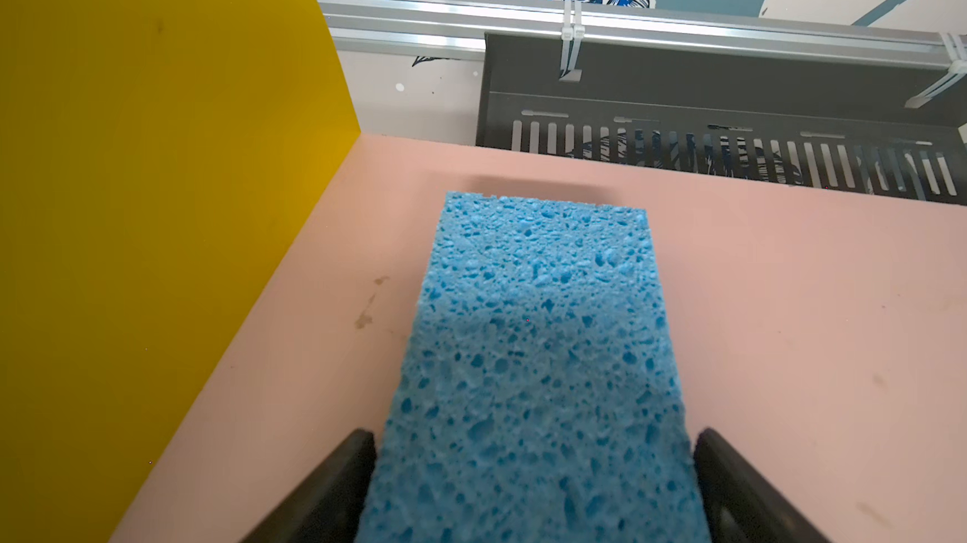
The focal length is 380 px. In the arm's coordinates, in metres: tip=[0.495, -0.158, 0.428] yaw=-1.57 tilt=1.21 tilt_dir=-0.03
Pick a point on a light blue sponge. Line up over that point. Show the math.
Light blue sponge: at (536, 345)
Spot straight below the gripper: (531, 444)
Offset right in the picture ≈ 0.001 m
Offset up in the picture ≈ 0.021 m
Picture right, in the arm's axes = (cos(yaw), sin(yaw)) = (cos(-1.57), sin(-1.57)) = (0.001, -1.000)
Picture up, in the arm's axes = (-sin(yaw), cos(yaw)) = (1.000, 0.001)
Move = offset right × picture right + offset up × picture up = 0.001 × (0.001, -1.000) + 0.021 × (1.000, 0.001) = (0.021, -0.001) m
Target = tip + move = (0.495, -0.158) + (0.021, -0.001) = (0.516, -0.159) m
Length of the move = √(0.021² + (-0.001)²) = 0.021 m
Lined up to begin with (within 0.02 m)? 0.021 ≥ 0.02, so no
